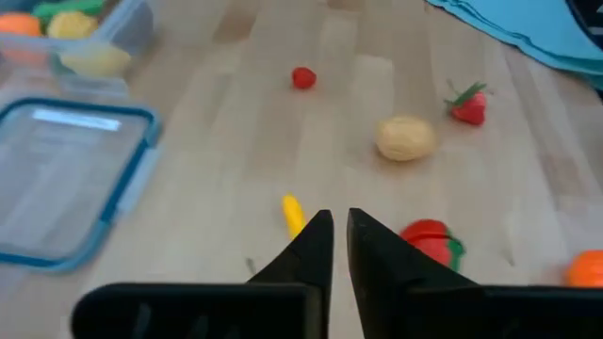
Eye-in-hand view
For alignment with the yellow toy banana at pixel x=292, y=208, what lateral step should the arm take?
Left by 2.0 centimetres.
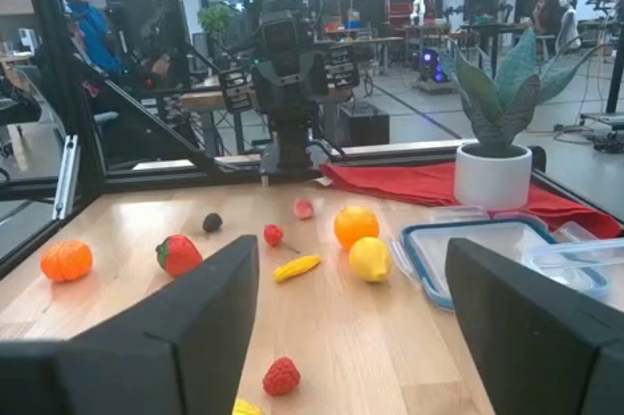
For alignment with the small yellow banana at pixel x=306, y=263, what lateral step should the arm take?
Left by 1.8 centimetres.
